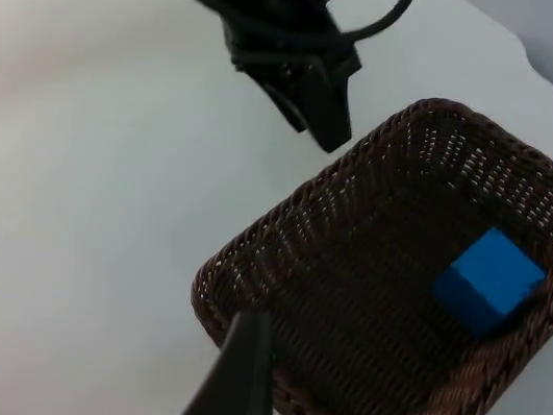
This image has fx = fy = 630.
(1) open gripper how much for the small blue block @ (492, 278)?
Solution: Edge to edge, the small blue block @ (492, 278) spans 6.8 cm.
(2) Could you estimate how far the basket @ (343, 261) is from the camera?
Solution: The distance between the lens and the basket @ (343, 261) is 51.6 cm.
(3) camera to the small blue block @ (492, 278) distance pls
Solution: The small blue block @ (492, 278) appears at a camera distance of 45.0 cm.
